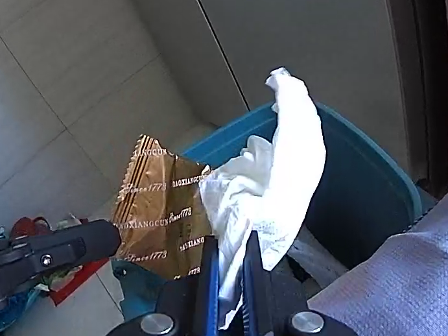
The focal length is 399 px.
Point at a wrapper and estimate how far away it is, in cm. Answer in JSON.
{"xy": [159, 213], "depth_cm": 20.4}
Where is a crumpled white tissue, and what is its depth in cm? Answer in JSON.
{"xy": [275, 181], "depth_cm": 12.2}
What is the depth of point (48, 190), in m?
1.278
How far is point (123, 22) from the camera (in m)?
1.227
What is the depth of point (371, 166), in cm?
26.8
